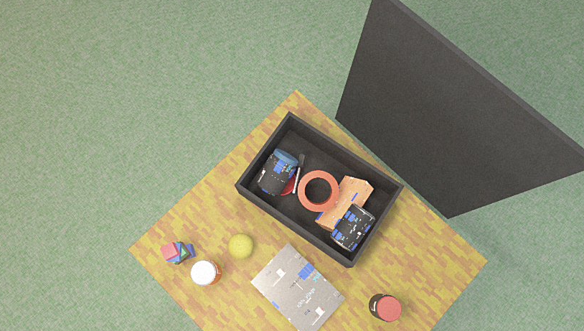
(1) From the box seen at (x=344, y=200), how far is the jar seen at (x=277, y=172)?
Solution: As the crow flies, the box seen at (x=344, y=200) to the jar seen at (x=277, y=172) is 8.0 inches.
(2) Find the real distance, not the image one, between the spot at pixel (x=377, y=299) and the can seen at (x=352, y=227).
Solution: In the real scene, the spot at pixel (x=377, y=299) and the can seen at (x=352, y=227) are separated by 8.0 inches, point to point.
(3) Distance, the spot at pixel (x=496, y=21) to the spot at pixel (x=392, y=305)?
Solution: The 3D distance between the spot at pixel (x=496, y=21) and the spot at pixel (x=392, y=305) comes to 81.4 inches.
(4) Tell me: the spot at pixel (x=496, y=21) or the can seen at (x=352, y=227), which is nearer the camera?
Solution: Looking at the spot at pixel (x=496, y=21) and the can seen at (x=352, y=227), what sits nearer the lens is the can seen at (x=352, y=227).
(5) How far into the scene is the spot at pixel (x=299, y=289), counting from the camera?
Solution: In camera coordinates, the spot at pixel (x=299, y=289) has a depth of 46.8 inches.
(6) Measure the straight-line distance from the spot at pixel (x=283, y=291) to the spot at pixel (x=537, y=155).
Solution: The spot at pixel (x=537, y=155) lies at a distance from the spot at pixel (x=283, y=291) of about 33.8 inches.
(7) Depth of the jar seen at (x=277, y=172) from the viewer?
Solution: In camera coordinates, the jar seen at (x=277, y=172) has a depth of 46.1 inches.
(8) Tell me how far into the scene the box seen at (x=344, y=200) sits, measured from the camera.
Solution: From where the picture was taken, the box seen at (x=344, y=200) is about 47.1 inches away.
